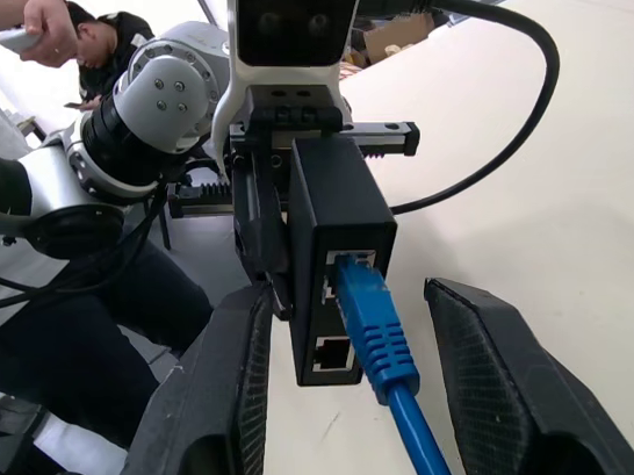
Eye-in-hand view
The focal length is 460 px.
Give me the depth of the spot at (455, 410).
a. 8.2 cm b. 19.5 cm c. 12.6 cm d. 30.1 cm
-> a
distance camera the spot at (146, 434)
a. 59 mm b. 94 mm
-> a
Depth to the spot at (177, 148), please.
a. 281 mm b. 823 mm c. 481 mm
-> a
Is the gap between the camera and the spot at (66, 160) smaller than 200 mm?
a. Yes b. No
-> b
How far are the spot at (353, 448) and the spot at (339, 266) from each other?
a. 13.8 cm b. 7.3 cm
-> a
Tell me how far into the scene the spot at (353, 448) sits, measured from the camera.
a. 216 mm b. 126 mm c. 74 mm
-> a
